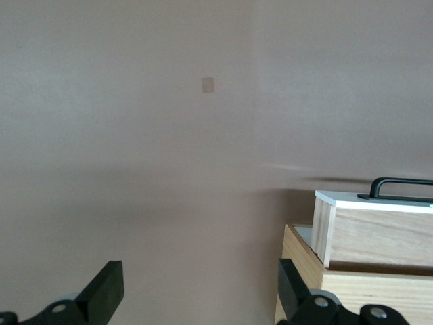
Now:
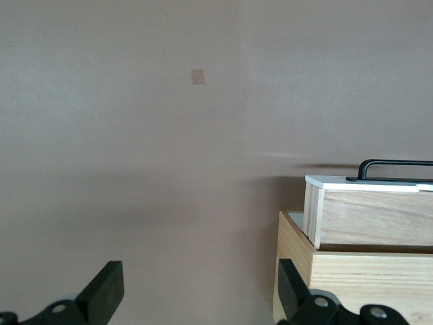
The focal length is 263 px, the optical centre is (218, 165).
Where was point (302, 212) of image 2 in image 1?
[309, 226]
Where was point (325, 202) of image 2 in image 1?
[335, 219]
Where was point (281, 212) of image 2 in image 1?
[286, 225]
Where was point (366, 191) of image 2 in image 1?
[378, 210]
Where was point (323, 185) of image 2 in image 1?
[336, 202]
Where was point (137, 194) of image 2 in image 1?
[140, 202]
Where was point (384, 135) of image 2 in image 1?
[394, 150]
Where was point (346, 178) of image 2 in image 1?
[358, 195]
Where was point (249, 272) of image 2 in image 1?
[252, 285]
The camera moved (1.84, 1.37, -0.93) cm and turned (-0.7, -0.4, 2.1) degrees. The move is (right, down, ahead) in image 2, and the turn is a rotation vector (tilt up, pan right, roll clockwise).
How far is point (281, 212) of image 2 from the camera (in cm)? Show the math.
Match in image 1: (286, 225)
Lens distortion: small
Without the rotation = (286, 225) rotated by (0.7, 0.4, -2.1) degrees = (290, 219)
Shift in x = 290 - 281 = 9 px, too small to triangulate
Estimated depth ≈ 56.6 cm
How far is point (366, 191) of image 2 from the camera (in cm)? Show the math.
Match in image 1: (378, 210)
Lens distortion: small
Without the rotation = (378, 210) rotated by (0.7, 0.4, -2.1) degrees = (382, 201)
Shift in x = 382 - 366 = 16 px
Pixels from centre = 382 - 218 = 164 px
Depth = (focal length * move right - pixels from centre * move ahead) / shift = (263 * 1.84 - 164 * (-0.93)) / 16 = (483.92 - (-152.52)) / 16 = 636.44 / 16 = 39.8 cm
